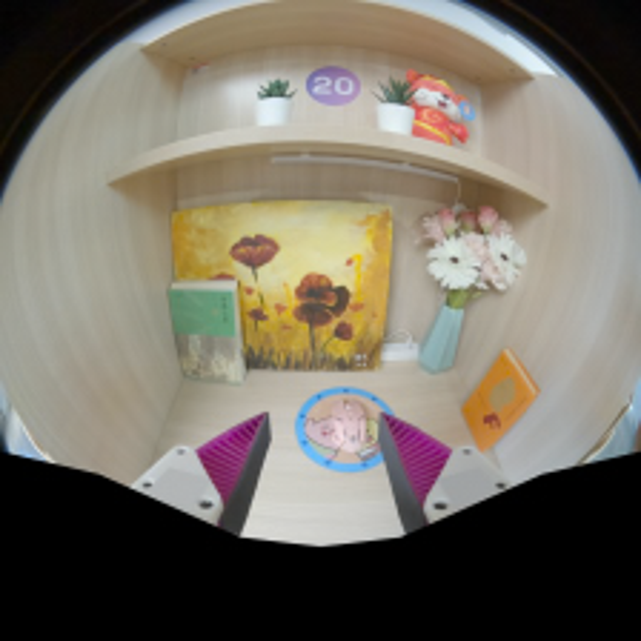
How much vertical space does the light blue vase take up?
7.6 inches

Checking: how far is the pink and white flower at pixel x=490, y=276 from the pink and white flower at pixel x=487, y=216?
4.7 inches

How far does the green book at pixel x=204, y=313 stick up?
9.2 inches

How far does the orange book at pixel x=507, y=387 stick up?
7.5 inches

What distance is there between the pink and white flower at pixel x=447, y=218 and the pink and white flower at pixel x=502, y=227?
5.0 inches

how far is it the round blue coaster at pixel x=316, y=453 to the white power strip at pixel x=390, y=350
13.7 inches

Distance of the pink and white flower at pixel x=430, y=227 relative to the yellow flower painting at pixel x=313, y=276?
10.7 inches

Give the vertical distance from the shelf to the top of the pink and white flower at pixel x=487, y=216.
17.3 inches

